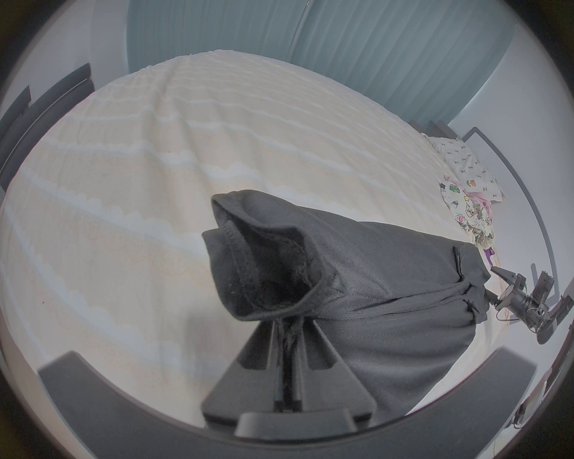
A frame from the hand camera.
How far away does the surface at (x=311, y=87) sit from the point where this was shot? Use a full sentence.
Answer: Relative to the camera, the surface at (x=311, y=87) sits at a depth of 397 mm.
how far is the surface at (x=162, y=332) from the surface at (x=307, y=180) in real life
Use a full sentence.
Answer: As the crow flies, the surface at (x=307, y=180) to the surface at (x=162, y=332) is 180 mm.
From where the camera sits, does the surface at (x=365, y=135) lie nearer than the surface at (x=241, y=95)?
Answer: no
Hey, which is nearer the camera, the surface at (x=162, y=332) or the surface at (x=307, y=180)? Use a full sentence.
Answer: Out of the surface at (x=162, y=332) and the surface at (x=307, y=180), closest to the camera is the surface at (x=162, y=332).
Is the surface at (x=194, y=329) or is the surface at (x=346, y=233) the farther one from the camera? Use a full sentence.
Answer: Of the surface at (x=194, y=329) and the surface at (x=346, y=233), the one sitting further away is the surface at (x=346, y=233).
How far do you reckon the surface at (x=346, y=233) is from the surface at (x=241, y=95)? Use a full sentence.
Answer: The surface at (x=346, y=233) and the surface at (x=241, y=95) are 304 mm apart.
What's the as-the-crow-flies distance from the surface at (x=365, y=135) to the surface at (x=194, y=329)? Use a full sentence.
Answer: Measured point to point, the surface at (x=365, y=135) and the surface at (x=194, y=329) are 435 mm apart.
